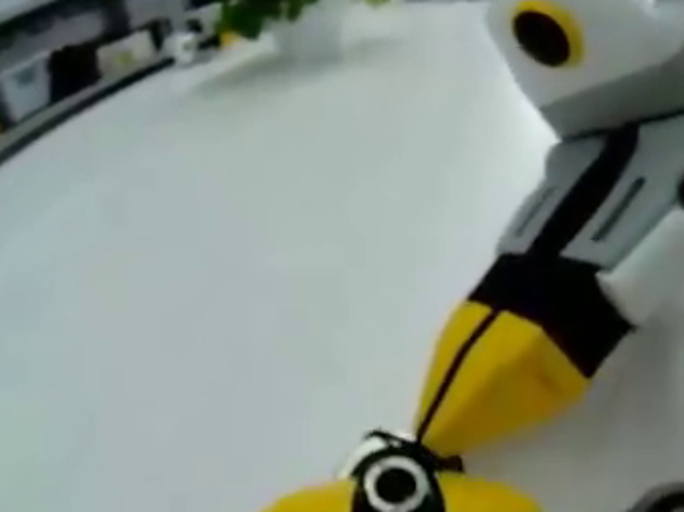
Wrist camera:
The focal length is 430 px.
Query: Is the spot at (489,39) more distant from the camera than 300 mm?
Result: Yes
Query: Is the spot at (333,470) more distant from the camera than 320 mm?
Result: No
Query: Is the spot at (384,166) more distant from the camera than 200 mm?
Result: Yes
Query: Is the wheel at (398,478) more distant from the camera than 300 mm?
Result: No
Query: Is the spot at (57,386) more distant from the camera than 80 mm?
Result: Yes
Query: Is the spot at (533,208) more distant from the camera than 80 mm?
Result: Yes
